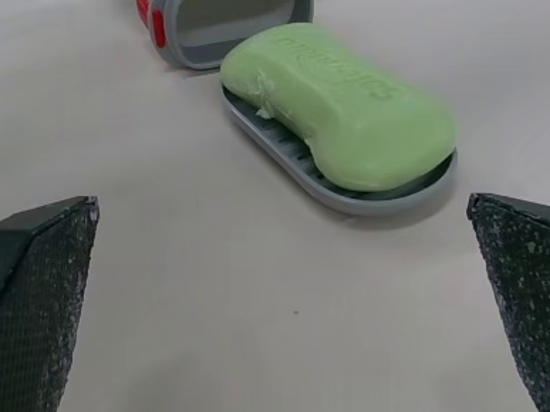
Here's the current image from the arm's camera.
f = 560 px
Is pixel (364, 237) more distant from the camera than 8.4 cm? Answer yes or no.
yes
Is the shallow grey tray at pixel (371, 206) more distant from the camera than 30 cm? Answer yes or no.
no
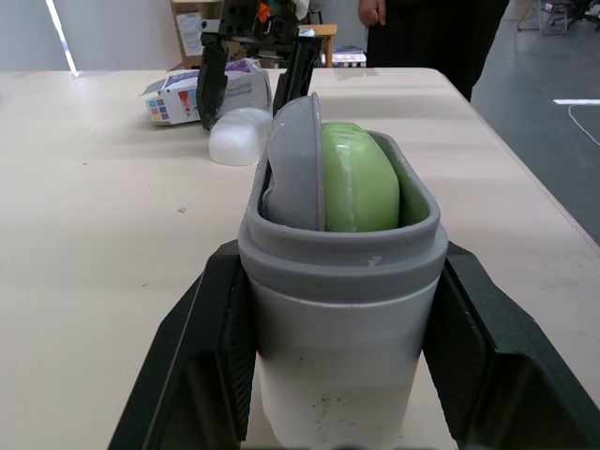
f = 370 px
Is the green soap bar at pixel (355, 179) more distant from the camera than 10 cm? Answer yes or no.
no
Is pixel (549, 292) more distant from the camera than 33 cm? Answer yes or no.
no
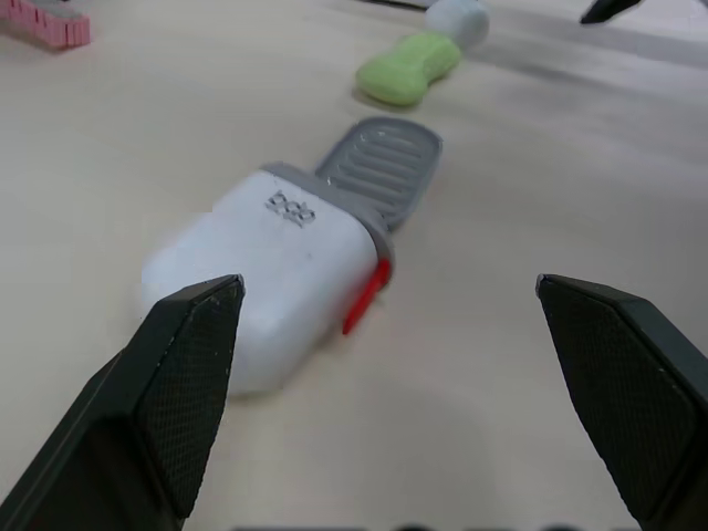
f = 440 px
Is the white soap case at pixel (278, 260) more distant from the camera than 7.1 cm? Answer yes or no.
yes
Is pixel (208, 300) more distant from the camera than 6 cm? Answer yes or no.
yes
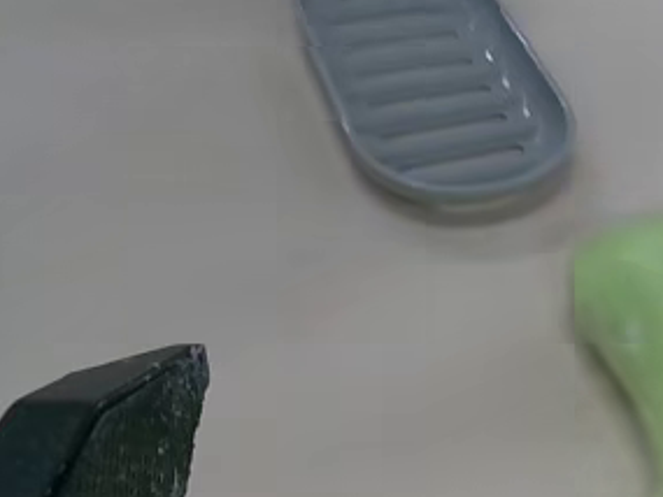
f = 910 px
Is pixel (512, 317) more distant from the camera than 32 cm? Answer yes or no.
no
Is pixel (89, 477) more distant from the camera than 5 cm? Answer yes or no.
yes
